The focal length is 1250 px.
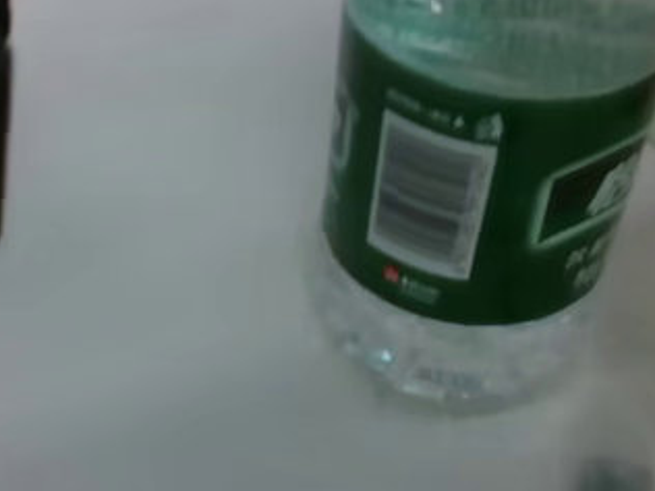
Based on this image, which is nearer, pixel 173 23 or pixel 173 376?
pixel 173 376

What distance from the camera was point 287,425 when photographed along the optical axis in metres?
0.255

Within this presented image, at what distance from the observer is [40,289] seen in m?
0.279

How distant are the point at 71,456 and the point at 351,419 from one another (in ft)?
0.189

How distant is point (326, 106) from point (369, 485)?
125 mm

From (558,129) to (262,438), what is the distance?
8.7 cm

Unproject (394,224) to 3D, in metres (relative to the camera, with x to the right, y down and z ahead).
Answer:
(0.012, -0.004, 0.231)

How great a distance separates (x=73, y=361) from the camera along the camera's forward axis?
26.3 centimetres

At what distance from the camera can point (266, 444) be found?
251 mm

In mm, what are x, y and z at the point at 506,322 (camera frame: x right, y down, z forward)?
(34, 15, 241)

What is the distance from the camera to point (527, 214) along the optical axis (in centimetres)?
22.3

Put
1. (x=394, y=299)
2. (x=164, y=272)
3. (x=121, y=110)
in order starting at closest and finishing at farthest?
(x=394, y=299)
(x=164, y=272)
(x=121, y=110)

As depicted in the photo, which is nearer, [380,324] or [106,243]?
[380,324]

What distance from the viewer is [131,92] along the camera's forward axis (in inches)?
13.24

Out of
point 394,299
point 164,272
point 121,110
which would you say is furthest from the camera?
point 121,110

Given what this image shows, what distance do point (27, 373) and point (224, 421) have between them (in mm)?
43

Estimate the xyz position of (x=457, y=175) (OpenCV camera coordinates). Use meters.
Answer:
(0.022, -0.012, 0.219)

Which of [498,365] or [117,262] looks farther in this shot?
[117,262]

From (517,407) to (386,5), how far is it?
0.316 ft

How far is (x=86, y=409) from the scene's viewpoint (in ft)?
0.833

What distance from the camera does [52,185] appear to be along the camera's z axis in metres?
0.305

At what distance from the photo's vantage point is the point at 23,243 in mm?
289

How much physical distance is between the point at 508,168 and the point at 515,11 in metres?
0.028
